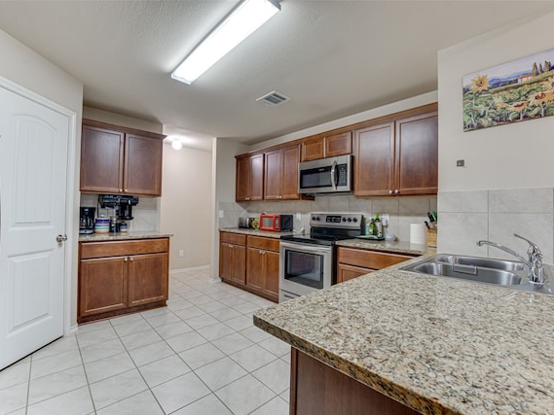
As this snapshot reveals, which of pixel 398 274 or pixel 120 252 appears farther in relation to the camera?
pixel 120 252

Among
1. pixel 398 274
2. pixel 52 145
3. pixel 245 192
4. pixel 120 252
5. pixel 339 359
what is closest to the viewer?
pixel 339 359

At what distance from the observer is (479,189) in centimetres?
183

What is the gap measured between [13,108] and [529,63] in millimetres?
3559

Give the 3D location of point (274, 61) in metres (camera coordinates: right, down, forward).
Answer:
(-0.02, -1.18, 2.11)

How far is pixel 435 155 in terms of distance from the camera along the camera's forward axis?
2323mm

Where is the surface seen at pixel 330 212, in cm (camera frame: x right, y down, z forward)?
(72, 7, 349)

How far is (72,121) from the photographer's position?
2.46m

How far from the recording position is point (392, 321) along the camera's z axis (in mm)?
731

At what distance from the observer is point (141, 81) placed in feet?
8.13

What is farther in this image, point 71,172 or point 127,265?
point 127,265

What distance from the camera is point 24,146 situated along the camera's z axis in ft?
6.64

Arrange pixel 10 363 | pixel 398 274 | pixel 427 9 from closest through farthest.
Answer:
pixel 398 274
pixel 427 9
pixel 10 363

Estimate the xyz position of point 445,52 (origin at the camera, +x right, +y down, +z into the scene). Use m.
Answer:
(1.27, -1.17, 1.96)

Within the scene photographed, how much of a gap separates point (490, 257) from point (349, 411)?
1.70m

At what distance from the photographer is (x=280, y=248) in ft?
10.7

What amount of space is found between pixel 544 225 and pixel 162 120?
3.96 meters

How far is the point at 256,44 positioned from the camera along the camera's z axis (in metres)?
1.88

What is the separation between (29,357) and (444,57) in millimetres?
3956

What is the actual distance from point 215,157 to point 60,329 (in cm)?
295

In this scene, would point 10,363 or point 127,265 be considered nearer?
point 10,363

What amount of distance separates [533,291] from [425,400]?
960mm

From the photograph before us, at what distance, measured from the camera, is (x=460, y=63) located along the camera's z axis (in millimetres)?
1913
